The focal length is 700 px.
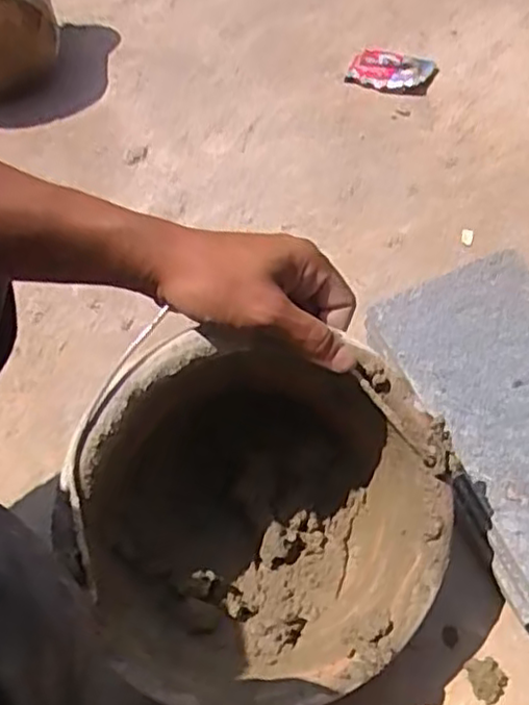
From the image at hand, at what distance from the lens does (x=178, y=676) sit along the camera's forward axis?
438 mm

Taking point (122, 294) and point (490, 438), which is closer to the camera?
point (490, 438)

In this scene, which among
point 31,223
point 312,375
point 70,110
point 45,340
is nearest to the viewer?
point 31,223

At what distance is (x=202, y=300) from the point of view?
408mm

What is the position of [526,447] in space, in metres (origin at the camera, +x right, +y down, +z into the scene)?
(0.206, 0.075, 0.527)

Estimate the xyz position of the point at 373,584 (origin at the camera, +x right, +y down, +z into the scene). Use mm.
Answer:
(80, 171, 494)

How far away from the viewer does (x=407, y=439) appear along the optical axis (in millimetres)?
453

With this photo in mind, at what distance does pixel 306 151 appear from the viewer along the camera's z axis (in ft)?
3.100

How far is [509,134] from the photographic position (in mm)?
902

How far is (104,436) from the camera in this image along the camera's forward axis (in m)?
0.431

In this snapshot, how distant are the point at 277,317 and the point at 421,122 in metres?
0.644

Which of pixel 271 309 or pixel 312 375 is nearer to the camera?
pixel 271 309

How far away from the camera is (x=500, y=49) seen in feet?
3.323

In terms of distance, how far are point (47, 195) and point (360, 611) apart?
335 millimetres

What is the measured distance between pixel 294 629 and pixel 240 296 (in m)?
0.254

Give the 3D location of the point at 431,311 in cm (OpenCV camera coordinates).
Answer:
(15.3, -3.5, 63.1)

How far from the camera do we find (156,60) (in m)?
1.142

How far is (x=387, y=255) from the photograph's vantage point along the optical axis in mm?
822

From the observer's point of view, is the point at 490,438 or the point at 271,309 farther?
the point at 490,438

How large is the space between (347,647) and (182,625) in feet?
0.379

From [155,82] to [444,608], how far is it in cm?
87.3

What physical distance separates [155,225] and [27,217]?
65mm

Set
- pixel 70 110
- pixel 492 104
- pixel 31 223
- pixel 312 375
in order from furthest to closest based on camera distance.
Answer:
pixel 70 110
pixel 492 104
pixel 312 375
pixel 31 223
